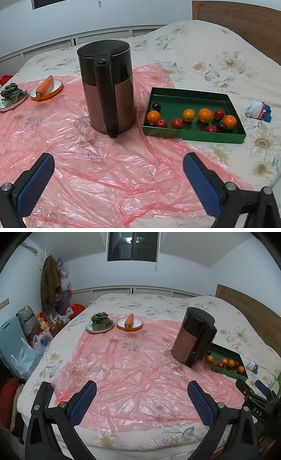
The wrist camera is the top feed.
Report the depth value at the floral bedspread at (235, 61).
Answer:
68.8 cm
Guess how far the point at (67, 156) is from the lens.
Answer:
33.0 cm
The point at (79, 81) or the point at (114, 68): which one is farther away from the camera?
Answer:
The point at (79, 81)
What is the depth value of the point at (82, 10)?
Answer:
155.6 cm
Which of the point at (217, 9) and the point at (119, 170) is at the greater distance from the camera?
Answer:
The point at (217, 9)
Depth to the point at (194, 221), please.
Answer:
20.5 cm
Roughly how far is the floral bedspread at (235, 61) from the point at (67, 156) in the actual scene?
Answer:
87.4 cm
